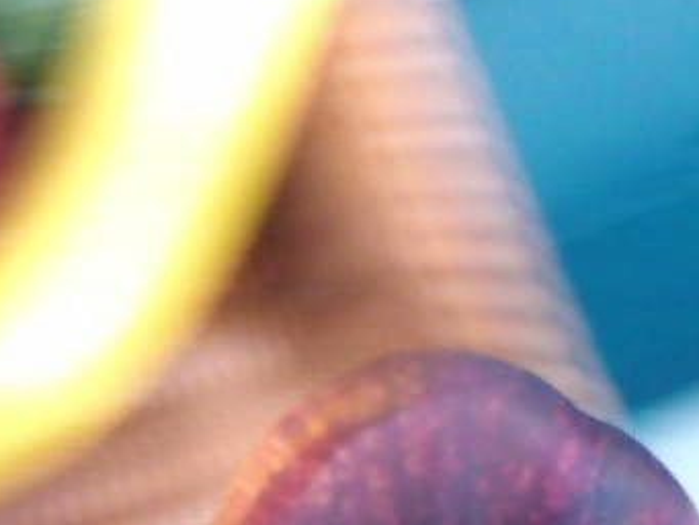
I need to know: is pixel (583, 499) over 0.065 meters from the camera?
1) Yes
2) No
1) Yes

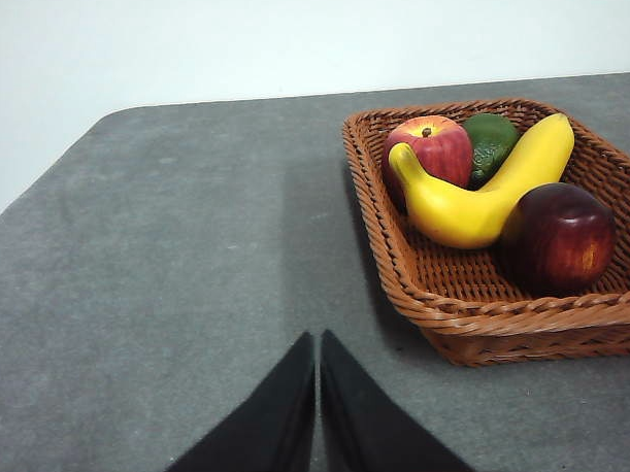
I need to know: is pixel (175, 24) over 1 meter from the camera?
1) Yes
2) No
2) No

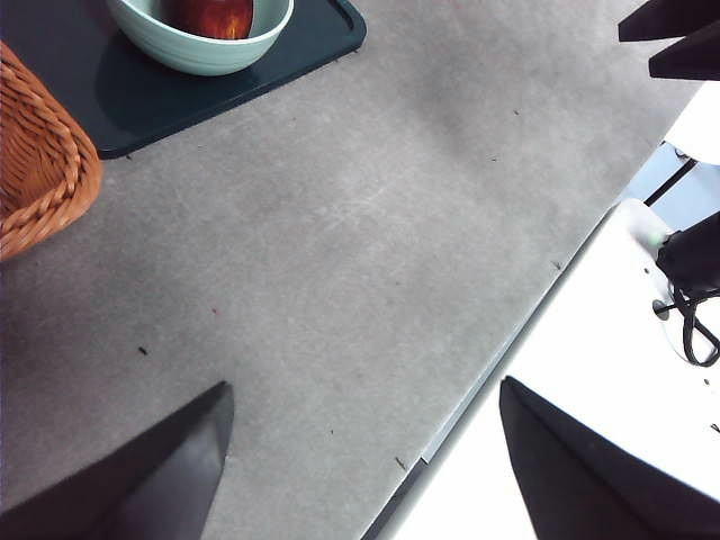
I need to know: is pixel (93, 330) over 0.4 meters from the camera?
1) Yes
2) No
2) No

